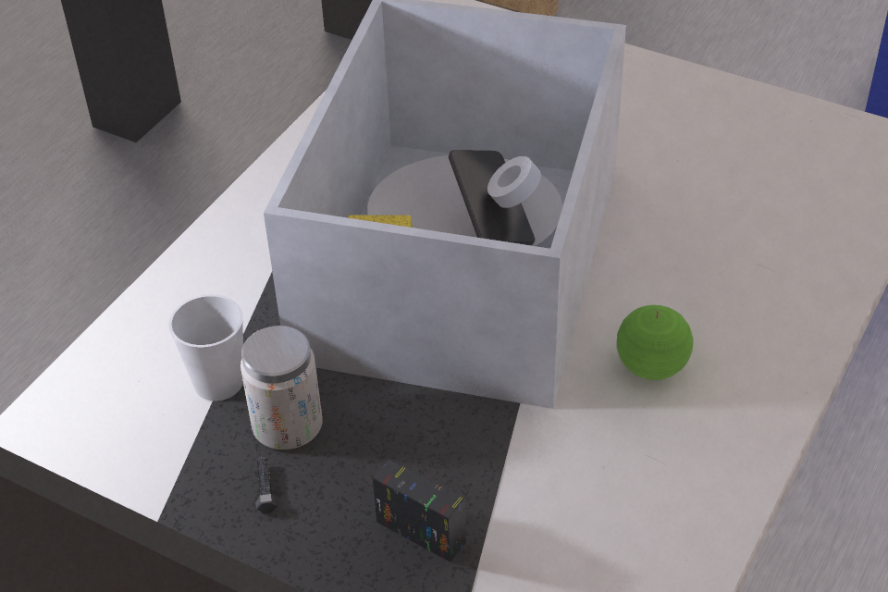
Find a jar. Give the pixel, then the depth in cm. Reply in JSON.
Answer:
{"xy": [281, 388], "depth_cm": 142.1}

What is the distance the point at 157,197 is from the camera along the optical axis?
305.7cm

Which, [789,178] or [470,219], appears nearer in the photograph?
[470,219]

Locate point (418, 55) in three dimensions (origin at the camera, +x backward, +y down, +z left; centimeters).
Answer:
(-173.2, -29.1, 3.1)

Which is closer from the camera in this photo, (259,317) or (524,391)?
(524,391)

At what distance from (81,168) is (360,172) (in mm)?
1581

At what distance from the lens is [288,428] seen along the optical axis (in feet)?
4.802

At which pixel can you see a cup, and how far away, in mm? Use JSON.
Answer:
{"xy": [214, 360], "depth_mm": 1488}

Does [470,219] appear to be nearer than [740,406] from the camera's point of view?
No

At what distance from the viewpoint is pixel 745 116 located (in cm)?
187.4

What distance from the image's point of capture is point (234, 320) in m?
1.526

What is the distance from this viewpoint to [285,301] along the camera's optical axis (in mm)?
1511

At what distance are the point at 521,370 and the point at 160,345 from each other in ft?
1.361

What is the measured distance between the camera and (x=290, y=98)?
3294mm

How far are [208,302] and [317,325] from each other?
0.119 meters

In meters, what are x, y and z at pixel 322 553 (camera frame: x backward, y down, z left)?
(-1.400, 0.252, 0.119)

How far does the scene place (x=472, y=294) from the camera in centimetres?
143.4

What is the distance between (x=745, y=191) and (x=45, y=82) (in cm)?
209.5

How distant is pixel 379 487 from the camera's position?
137.8 cm
